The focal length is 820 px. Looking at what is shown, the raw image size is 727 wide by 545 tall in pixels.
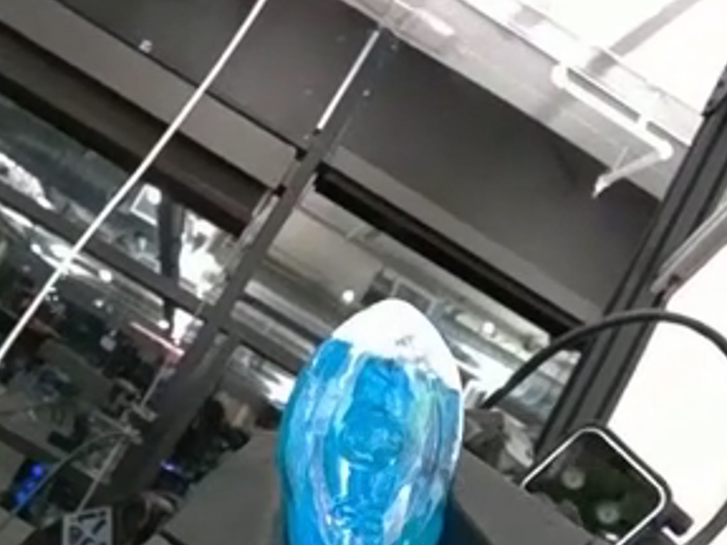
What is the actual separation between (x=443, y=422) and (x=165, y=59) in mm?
3599

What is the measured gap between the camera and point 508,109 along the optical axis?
373.2 cm

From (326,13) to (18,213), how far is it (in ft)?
5.202

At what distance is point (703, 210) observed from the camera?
0.757m

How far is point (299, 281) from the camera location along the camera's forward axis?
12.013 feet

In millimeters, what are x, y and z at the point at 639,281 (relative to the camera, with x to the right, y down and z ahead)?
(239, 9, 748)

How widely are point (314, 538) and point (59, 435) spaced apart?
3.481 m

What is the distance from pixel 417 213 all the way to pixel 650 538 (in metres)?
3.258

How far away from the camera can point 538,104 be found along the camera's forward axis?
11.983 ft

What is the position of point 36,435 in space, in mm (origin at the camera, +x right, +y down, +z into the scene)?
(-1367, 678, 3243)

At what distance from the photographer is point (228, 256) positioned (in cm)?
358.1

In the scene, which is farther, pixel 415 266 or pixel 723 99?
pixel 415 266

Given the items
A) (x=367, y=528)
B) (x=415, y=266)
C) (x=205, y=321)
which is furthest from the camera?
(x=415, y=266)

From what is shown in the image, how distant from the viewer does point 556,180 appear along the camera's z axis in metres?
3.729

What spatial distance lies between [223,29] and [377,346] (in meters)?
3.648

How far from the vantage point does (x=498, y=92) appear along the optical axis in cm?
368.9

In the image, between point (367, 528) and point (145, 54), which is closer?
point (367, 528)

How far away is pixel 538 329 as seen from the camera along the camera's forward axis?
378.6 centimetres

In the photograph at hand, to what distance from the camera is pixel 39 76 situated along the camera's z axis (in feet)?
11.164

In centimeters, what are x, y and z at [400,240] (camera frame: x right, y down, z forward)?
(14.8, -13.5, 369.3)

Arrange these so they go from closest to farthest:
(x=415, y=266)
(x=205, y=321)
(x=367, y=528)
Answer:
(x=367, y=528), (x=205, y=321), (x=415, y=266)

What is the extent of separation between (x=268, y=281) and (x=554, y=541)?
3.586m

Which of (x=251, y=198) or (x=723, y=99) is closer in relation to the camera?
(x=723, y=99)
